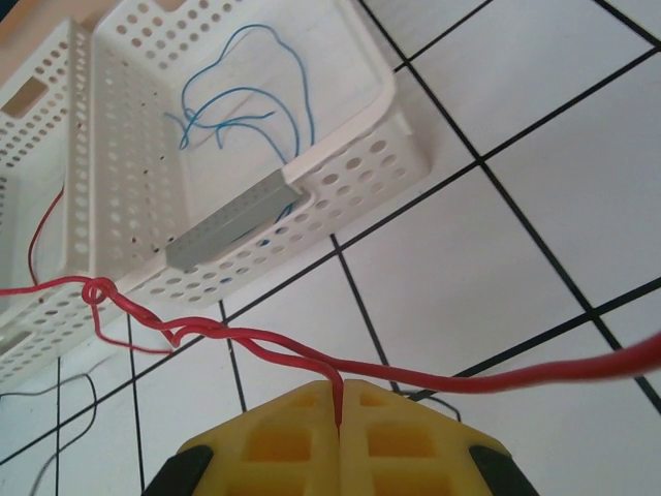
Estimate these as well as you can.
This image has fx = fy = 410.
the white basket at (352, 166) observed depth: 0.204 m.
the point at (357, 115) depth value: 0.178 m.
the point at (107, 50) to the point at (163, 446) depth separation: 0.088 m.
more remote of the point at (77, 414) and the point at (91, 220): The point at (77, 414).
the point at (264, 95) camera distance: 0.344 m.
